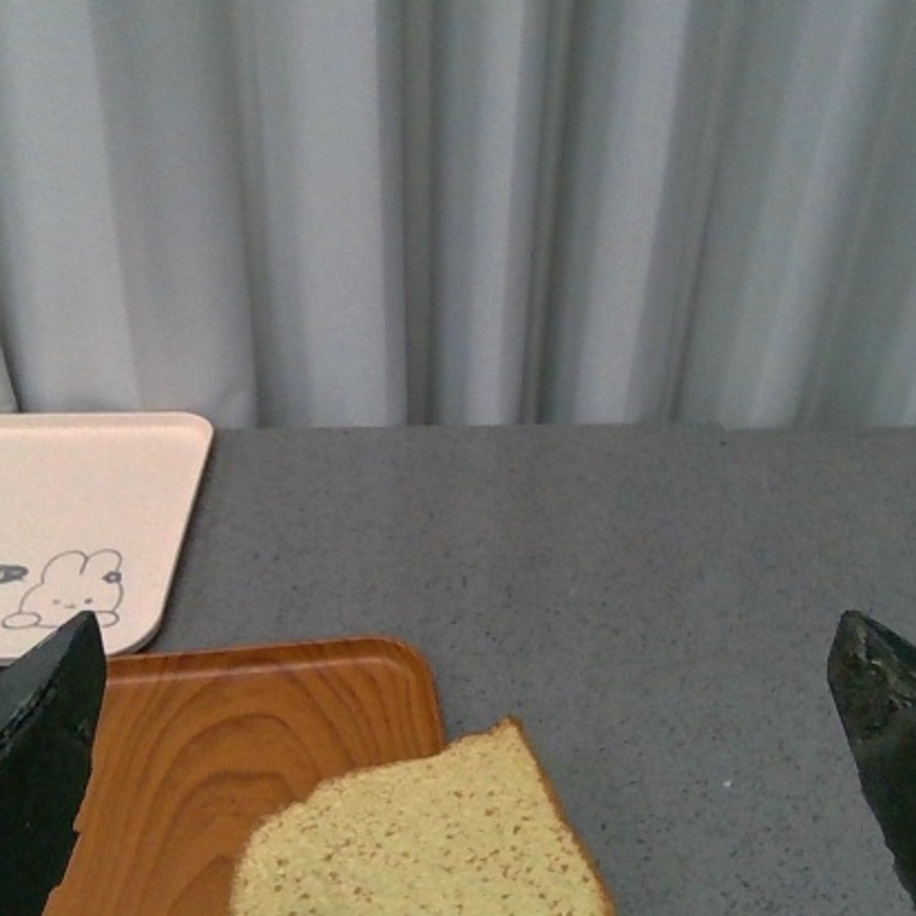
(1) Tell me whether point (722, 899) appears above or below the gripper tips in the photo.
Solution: Below
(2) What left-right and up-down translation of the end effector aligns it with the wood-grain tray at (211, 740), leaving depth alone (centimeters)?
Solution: Left: 9.2 cm / down: 28.5 cm
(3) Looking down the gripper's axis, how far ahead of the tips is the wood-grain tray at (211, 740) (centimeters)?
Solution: About 23.1 cm
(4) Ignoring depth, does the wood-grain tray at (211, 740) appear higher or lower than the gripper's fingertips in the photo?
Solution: Lower
